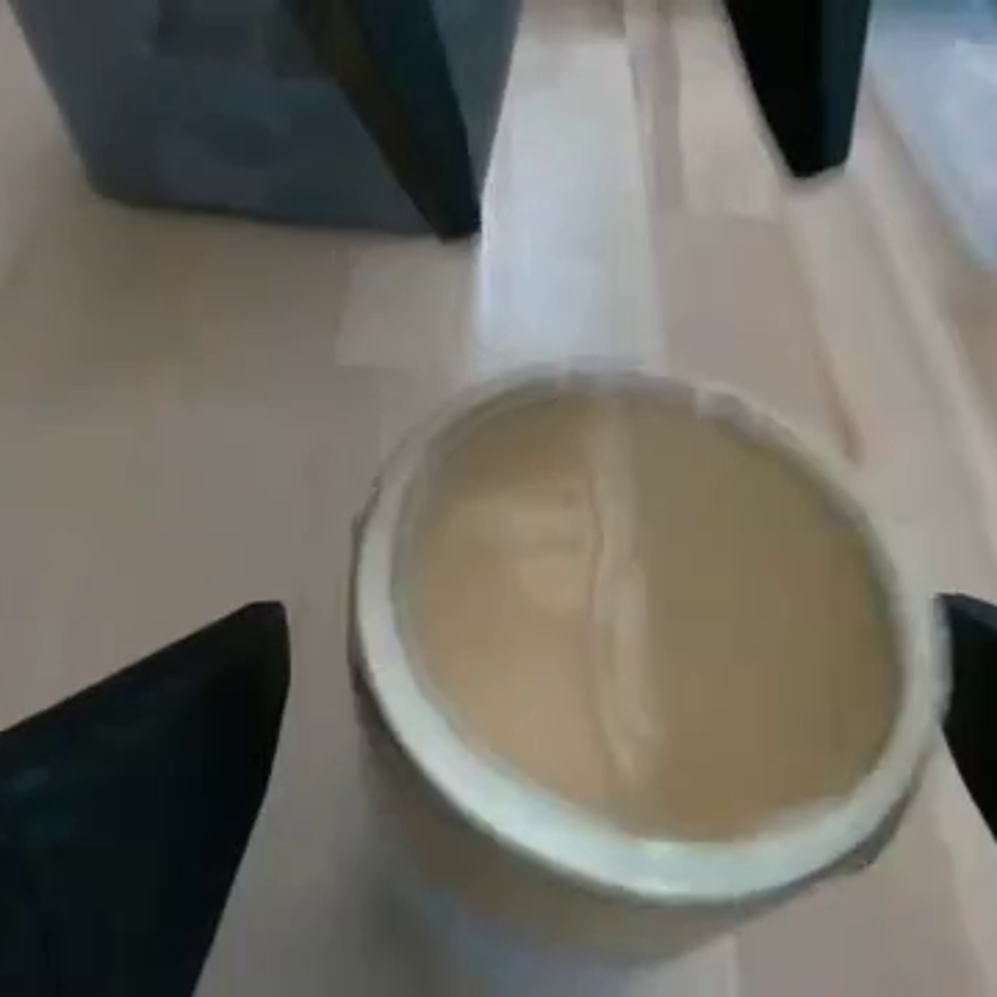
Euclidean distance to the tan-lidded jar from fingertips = 4 centimetres.
